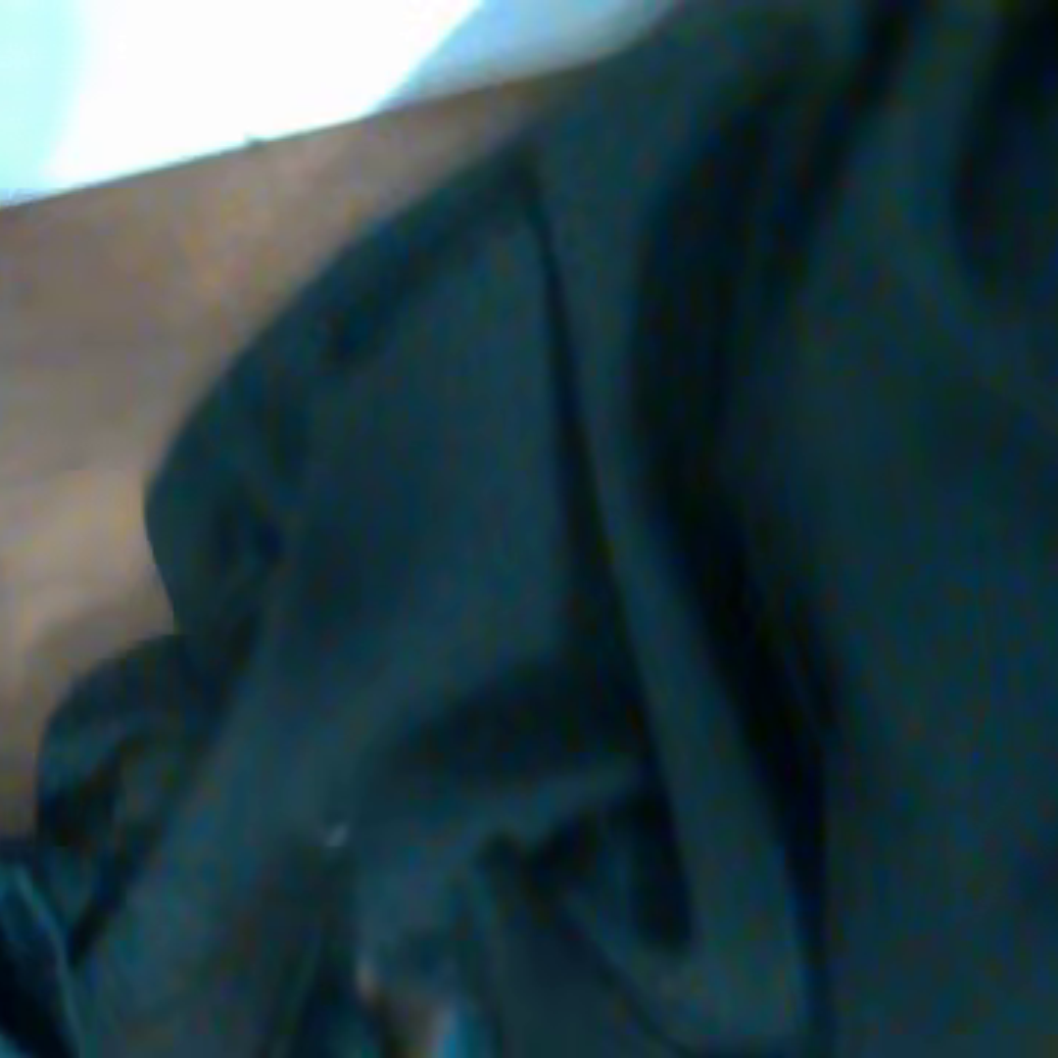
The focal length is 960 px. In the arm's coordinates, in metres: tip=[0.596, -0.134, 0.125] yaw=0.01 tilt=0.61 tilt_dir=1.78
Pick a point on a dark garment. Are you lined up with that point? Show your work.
Dark garment: at (739, 706)
Spot straight below the gripper: (454, 803)
Error right in the image ≈ 0.042 m
Error up in the image ≈ 0.017 m
Image right, in the arm's axes = (cos(yaw), sin(yaw)) = (cos(0.01), sin(0.01)) = (1.000, 0.010)
Image up, in the arm's axes = (-sin(yaw), cos(yaw)) = (-0.010, 1.000)
Move = error right × image right + error up × image up = 0.042 × (1.000, 0.010) + 0.017 × (-0.010, 1.000) = (0.042, 0.017) m
Goal = tip + move = (0.596, -0.134) + (0.042, 0.017) = (0.638, -0.117) m
Distance to move = √(0.042² + 0.017²) = 0.045 m
Lined up (within 0.02 m)? 0.045 ≥ 0.02, so no
